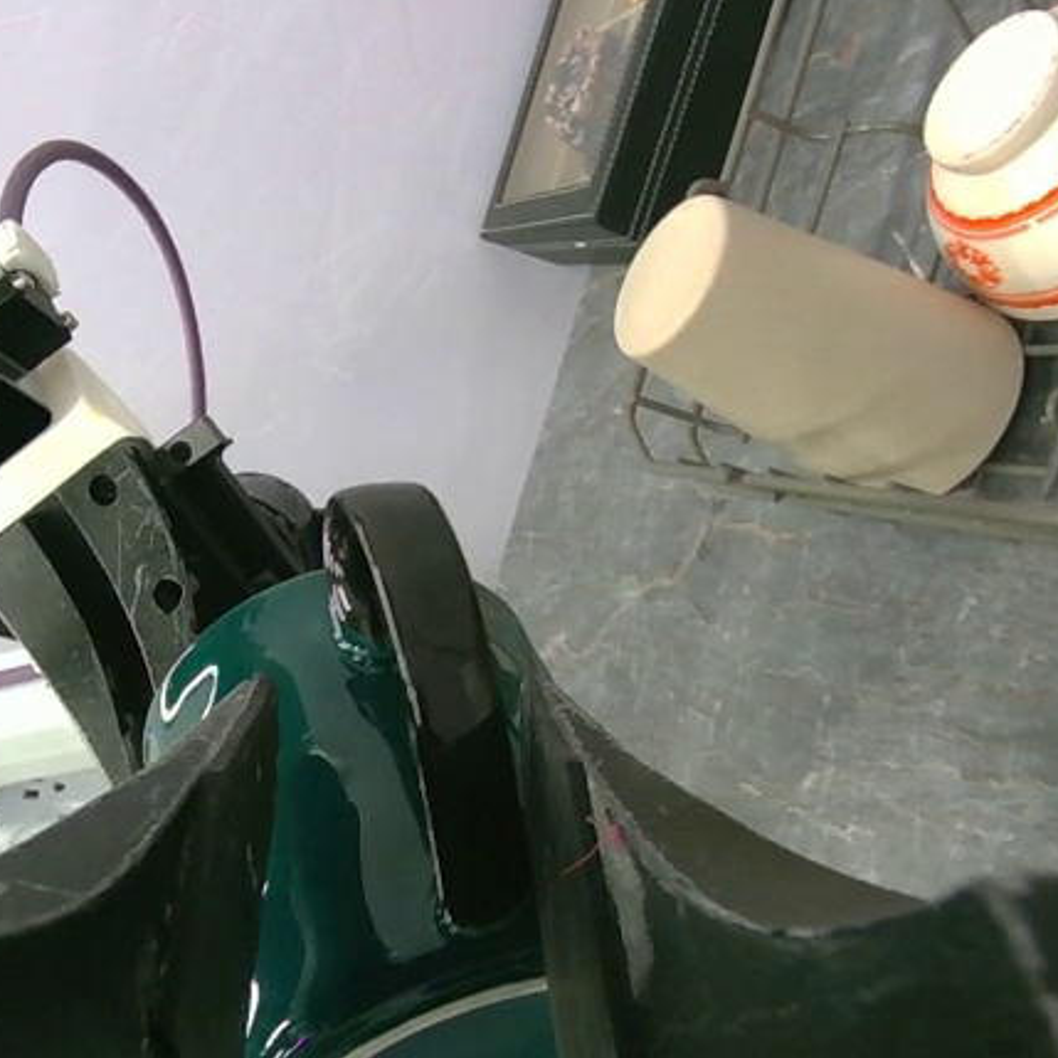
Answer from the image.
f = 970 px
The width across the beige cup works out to 2.7 in.
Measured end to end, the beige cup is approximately 5.7 in.
